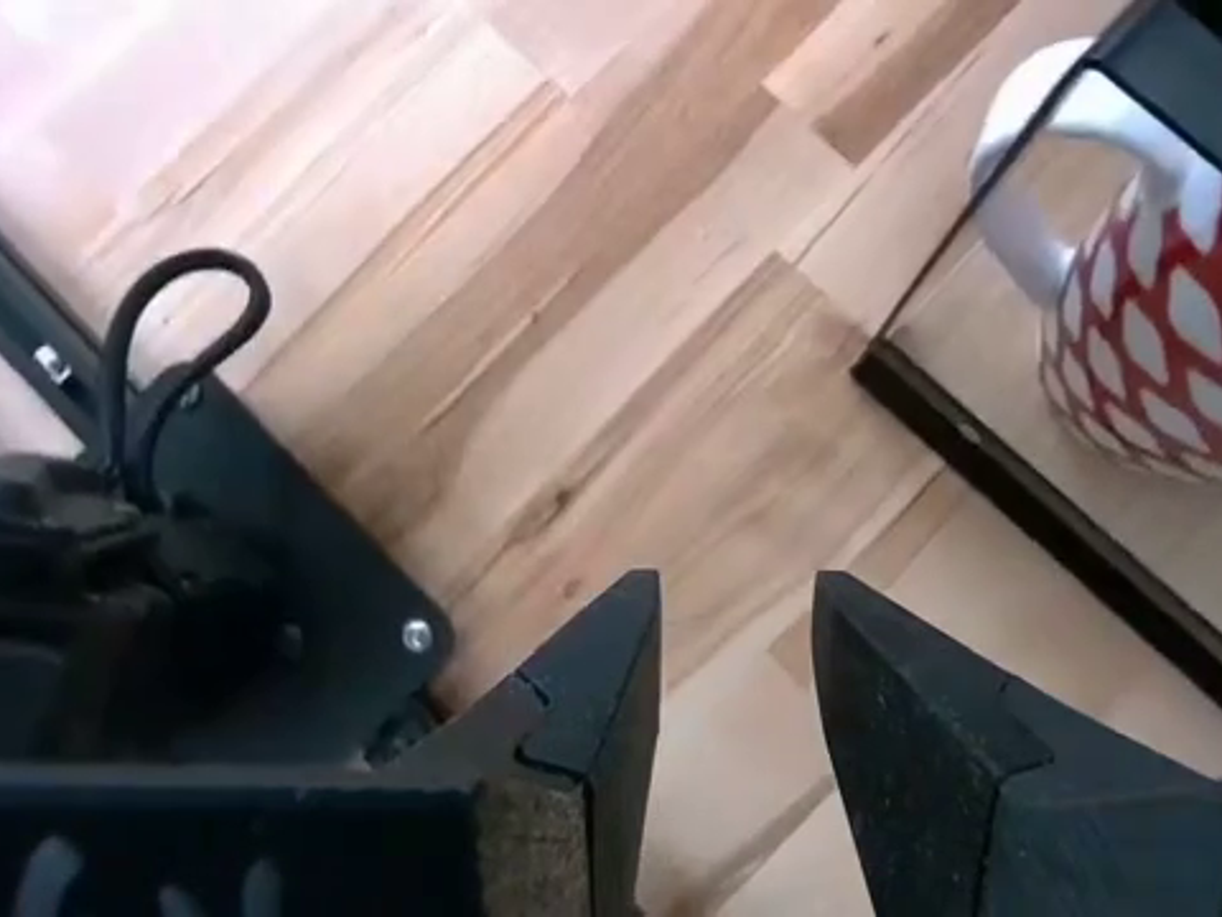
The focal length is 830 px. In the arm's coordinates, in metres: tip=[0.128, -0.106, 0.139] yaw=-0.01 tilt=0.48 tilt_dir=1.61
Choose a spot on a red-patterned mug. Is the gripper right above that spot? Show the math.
Red-patterned mug: pixel (1202, 334)
Where the gripper would land: (719, 591)
Gap right in the image ≈ 0.076 m
Gap up in the image ≈ 0.044 m
Image right, in the arm's axes = (cos(yaw), sin(yaw)) = (cos(-0.01), sin(-0.01)) = (1.000, -0.010)
Image up, in the arm's axes = (-sin(yaw), cos(yaw)) = (0.010, 1.000)
Move = gap right · image right + gap up · image up = 0.076 · (1.000, -0.010) + 0.044 · (0.010, 1.000) = (0.076, 0.043) m
New position = tip + move = (0.128, -0.106) + (0.076, 0.043) = (0.204, -0.063) m
Distance to move = √(0.076² + 0.043²) = 0.087 m
Lined up (within 0.02 m)? 0.087 ≥ 0.02, so no
